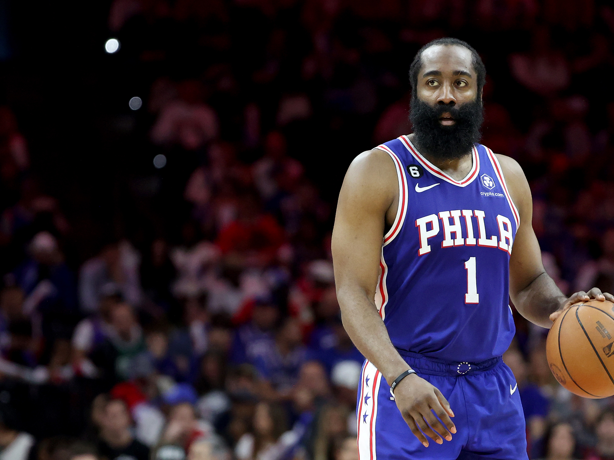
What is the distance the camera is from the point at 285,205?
19.4 metres

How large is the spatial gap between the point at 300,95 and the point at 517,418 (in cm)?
1561

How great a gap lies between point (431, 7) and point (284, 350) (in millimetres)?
7396

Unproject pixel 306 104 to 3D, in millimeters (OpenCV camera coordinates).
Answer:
(-4, -1587, 20985)

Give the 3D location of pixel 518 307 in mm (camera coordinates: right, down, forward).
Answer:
(834, 307, 6518)

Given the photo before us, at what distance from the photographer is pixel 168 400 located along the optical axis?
532 inches

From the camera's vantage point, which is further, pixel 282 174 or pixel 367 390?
pixel 282 174

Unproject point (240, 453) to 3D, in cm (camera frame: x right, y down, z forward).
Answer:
(-52, 173, 1279)

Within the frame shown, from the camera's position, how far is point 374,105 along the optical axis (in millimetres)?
20901

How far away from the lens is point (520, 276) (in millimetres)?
6553

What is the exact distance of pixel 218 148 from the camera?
20.0m

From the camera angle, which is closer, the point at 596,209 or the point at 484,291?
the point at 484,291

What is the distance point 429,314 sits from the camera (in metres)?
5.65

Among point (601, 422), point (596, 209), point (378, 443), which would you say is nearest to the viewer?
point (378, 443)

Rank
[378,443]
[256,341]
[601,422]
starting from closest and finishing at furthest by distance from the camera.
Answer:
[378,443] → [601,422] → [256,341]

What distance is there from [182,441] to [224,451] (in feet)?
1.52

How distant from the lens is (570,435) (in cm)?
1227

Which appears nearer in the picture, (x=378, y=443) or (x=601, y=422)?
(x=378, y=443)

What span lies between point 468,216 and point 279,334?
969cm

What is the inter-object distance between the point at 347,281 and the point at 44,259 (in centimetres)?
1186

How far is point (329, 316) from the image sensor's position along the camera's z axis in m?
15.7

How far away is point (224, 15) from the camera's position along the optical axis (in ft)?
71.6

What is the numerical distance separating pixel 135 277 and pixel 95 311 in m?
1.26
